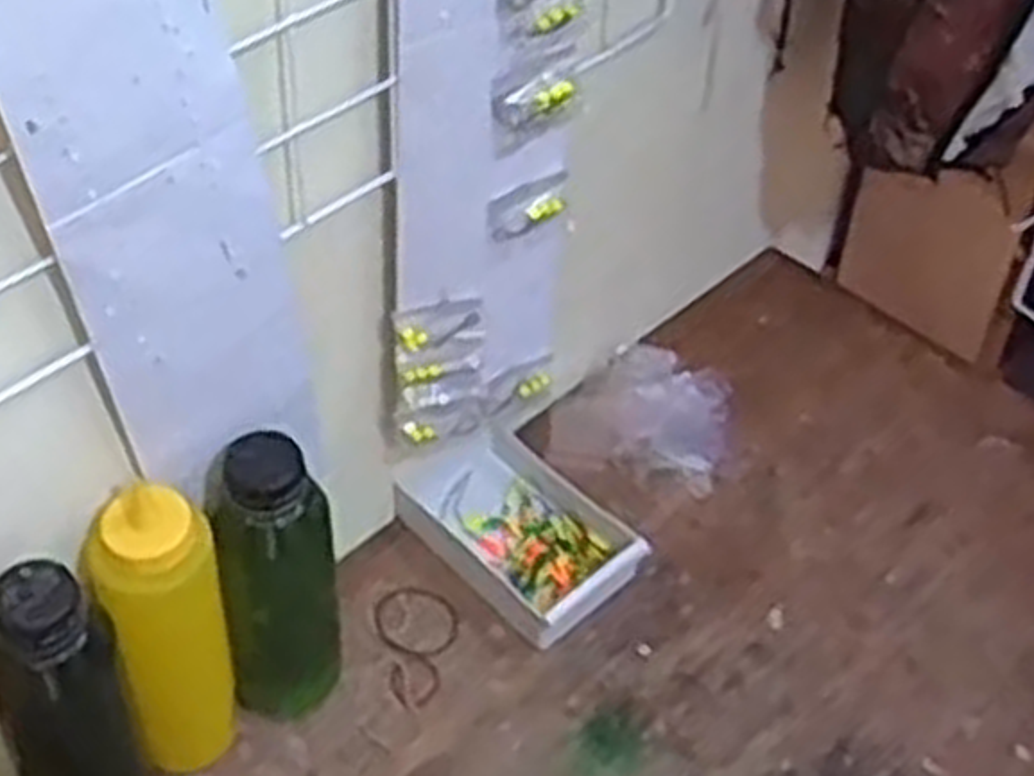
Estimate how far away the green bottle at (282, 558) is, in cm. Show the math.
Edge pixels: (255, 431), (301, 718)
True size ~ 15.6 cm
Size in pixels = sqrt((301 - 255)**2 + (718 - 431)**2) = 291 px
Focal length ~ 1420 px
Distance = focal length * true size / size in pixels = 1420 * 15.6 / 291 = 76.1 cm
